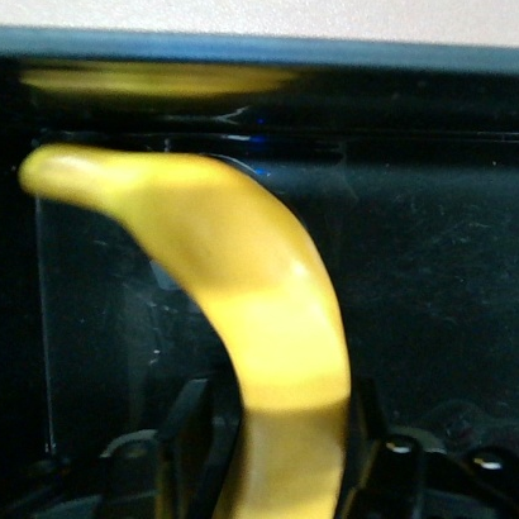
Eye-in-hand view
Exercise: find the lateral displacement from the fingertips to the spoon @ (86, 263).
not in view
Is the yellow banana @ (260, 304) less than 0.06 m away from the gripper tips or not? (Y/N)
Y
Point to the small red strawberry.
not in view
